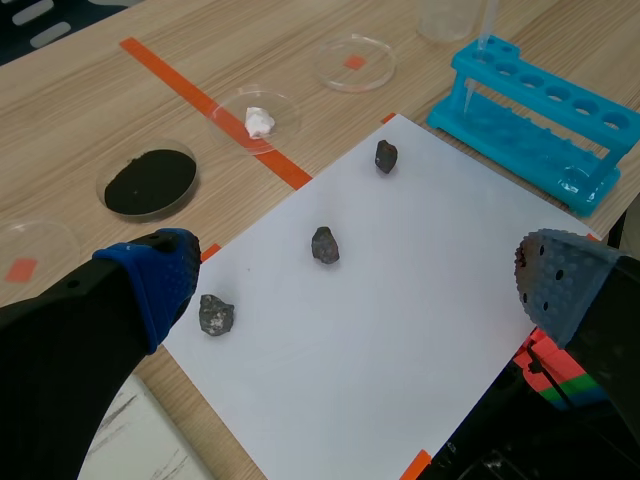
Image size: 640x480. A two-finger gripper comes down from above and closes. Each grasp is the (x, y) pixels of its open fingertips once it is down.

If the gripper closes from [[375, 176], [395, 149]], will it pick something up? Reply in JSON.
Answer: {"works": true}

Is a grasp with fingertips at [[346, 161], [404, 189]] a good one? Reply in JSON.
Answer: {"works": false, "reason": "misses"}

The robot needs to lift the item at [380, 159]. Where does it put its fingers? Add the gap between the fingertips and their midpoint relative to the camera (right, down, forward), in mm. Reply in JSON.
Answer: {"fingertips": [[363, 159], [407, 165]], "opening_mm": 40, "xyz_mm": [55, -75, 349]}

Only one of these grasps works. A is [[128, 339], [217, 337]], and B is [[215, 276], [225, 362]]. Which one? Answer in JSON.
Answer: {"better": "B", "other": "slips"}

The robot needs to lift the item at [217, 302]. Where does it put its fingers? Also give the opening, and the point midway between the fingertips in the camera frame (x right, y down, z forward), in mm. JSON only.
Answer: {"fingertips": [[188, 317], [248, 319]], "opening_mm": 43, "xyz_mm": [-74, 50, 277]}

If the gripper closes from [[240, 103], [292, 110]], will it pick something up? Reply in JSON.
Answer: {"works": false, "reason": "misses"}

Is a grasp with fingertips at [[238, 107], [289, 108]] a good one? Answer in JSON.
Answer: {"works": false, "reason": "misses"}

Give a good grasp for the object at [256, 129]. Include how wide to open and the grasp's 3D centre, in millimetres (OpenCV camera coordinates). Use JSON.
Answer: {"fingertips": [[236, 126], [285, 125]], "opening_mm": 47, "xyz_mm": [-60, -117, 379]}

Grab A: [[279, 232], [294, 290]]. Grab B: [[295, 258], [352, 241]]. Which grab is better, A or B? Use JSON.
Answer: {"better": "B", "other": "misses"}

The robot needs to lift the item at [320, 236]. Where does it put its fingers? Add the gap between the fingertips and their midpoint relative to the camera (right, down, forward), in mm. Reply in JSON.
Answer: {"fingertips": [[299, 258], [347, 241]], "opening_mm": 39, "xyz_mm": [0, 2, 304]}

